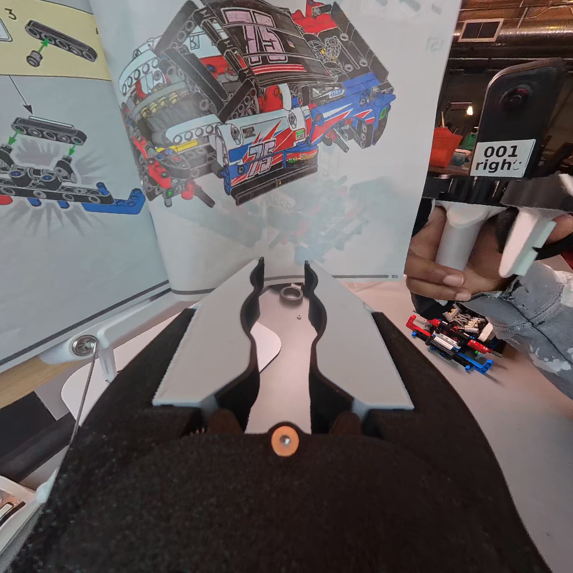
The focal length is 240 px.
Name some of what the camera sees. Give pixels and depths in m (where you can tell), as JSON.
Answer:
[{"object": "open building-instruction booklet", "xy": [62, 248], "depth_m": 0.123}, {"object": "grey table", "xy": [518, 436], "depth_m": 0.278}, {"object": "small partly built toy car", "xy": [452, 336], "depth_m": 0.371}, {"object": "black ring", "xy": [291, 293]}, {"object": "white stand", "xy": [102, 337], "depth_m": 0.136}]

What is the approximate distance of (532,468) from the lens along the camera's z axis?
25.1 centimetres

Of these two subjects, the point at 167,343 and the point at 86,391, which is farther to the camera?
the point at 86,391

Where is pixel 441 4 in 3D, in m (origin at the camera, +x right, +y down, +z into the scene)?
(0.073, -0.133, 0.113)

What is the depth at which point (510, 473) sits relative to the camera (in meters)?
0.247

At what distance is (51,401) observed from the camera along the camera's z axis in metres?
0.261

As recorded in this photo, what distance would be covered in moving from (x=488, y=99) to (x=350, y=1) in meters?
0.161

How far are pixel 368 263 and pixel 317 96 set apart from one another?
103mm

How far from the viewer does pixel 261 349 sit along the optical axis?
0.341 metres

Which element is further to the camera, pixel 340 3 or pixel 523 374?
pixel 523 374

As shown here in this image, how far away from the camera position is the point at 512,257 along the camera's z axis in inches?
5.31

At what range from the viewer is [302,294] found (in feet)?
1.421

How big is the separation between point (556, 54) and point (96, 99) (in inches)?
291.29

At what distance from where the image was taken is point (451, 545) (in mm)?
39

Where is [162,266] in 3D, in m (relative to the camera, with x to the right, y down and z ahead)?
(-0.081, -0.013, 0.156)

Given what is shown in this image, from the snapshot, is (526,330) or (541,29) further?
(541,29)

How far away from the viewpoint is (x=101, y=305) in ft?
0.443

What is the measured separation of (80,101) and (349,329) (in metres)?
0.177
